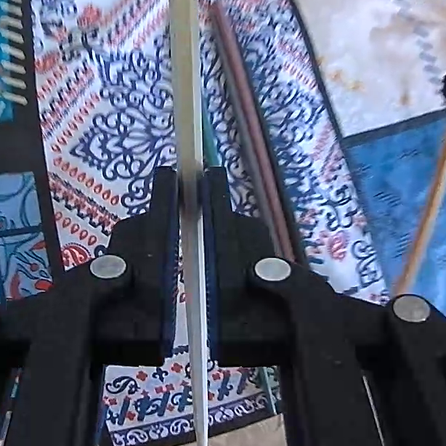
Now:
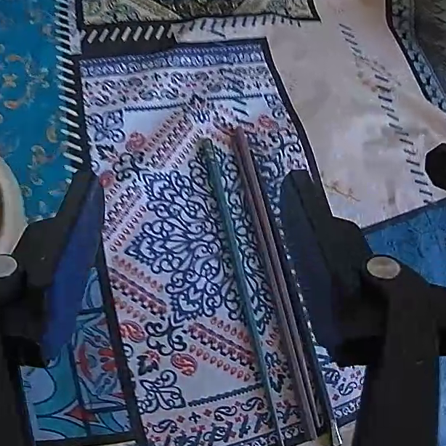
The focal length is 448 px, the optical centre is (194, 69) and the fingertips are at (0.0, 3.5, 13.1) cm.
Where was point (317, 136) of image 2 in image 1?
[313, 20]
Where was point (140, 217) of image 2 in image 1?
[91, 107]
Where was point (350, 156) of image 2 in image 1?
[354, 45]
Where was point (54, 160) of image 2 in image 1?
out of view
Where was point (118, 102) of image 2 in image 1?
out of view
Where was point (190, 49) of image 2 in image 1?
out of view
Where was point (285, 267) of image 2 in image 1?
[276, 174]
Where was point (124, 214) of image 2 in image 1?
[71, 104]
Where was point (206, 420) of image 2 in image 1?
[175, 378]
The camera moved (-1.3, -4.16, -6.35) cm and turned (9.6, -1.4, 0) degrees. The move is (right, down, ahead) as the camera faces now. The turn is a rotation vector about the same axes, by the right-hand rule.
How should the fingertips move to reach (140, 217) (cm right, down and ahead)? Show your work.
In image 1: (91, 107)
Lens distortion: small
With the camera's turn undone = (91, 107) rotated by (-9.6, 1.4, 0) degrees = (100, 184)
Disparity in x = 100 - 140 = -40 px
Pixels from centre = 100 - 194 = -94 px
Depth = (focal length * move right - pixels from centre * move ahead) / disparity = (448 * (-1.3) - (-94) * (-6.35)) / (-40) = (-582.4 - 596.9) / (-40) = -1179.3 / (-40) = 29.5 cm
Right of the camera ≈ -3.7 cm
Down from the camera ≈ 10.2 cm
From the fingertips = (right, down, depth) - fingertips = (-3.7, 10.2, 29.5) - (0.0, 3.5, 13.1) = (-3.7, 6.7, 16.4) cm
Between the fingers? no
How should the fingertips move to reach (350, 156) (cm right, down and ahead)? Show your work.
In image 1: (354, 45)
Lens distortion: too large to triangulate
Depth ≈ 35.5 cm
Right of the camera ≈ 13.1 cm
Down from the camera ≈ 7.3 cm
From the fingertips = (right, down, depth) - fingertips = (13.1, 7.3, 35.5) - (0.0, 3.5, 13.1) = (13.1, 3.8, 22.4) cm
Between the fingers? no
